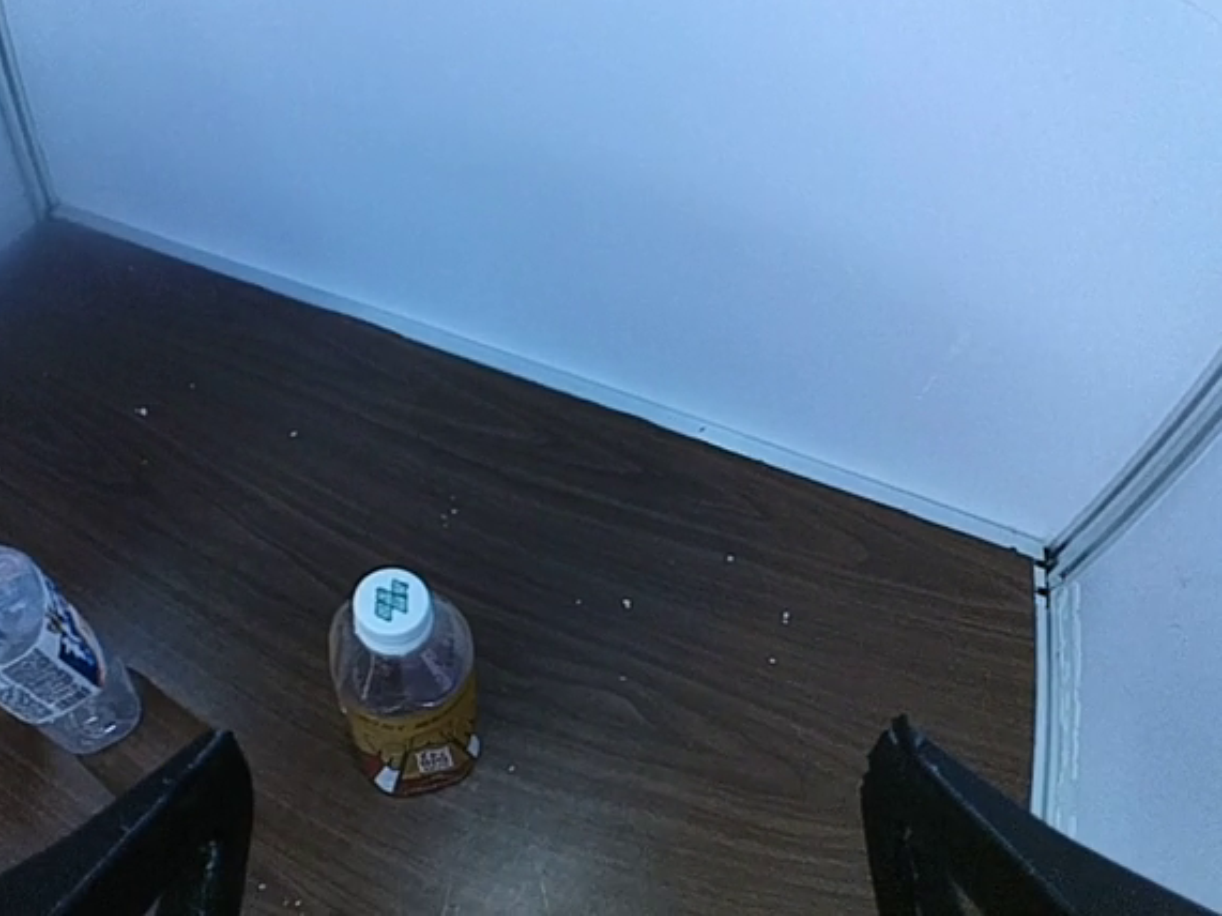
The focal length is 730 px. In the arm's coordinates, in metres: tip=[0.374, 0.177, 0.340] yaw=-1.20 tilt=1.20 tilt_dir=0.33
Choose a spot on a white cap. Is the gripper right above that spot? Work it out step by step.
White cap: pixel (392, 604)
Going straight down, the gripper lands: below the picture
Error right in the picture ~ -0.047 m
Error up in the picture ~ 0.102 m
Picture right, in the arm's axes = (cos(yaw), sin(yaw)) = (cos(-1.20), sin(-1.20)) = (0.362, -0.932)
Picture up, in the arm's axes = (-sin(yaw), cos(yaw)) = (0.932, 0.362)
Move = error right * picture right + error up * picture up = -0.047 * (0.362, -0.932) + 0.102 * (0.932, 0.362) = (0.078, 0.081) m
Goal = tip + move = (0.374, 0.177) + (0.078, 0.081) = (0.452, 0.258) m
Distance to move = sqrt(0.078**2 + 0.081**2) = 0.112 m
Lined up (within 0.02 m)? 0.112 >= 0.02, so no
